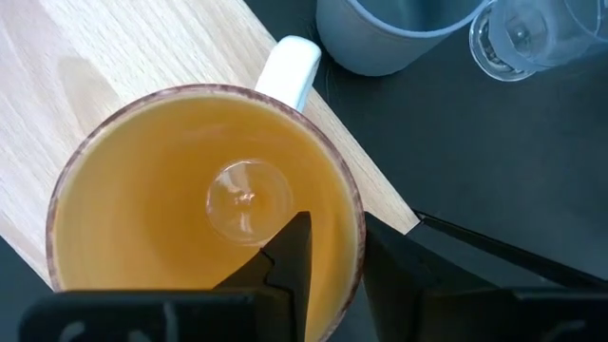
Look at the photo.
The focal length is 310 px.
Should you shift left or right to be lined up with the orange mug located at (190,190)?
Left

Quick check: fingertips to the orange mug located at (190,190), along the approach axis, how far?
About 1.6 in

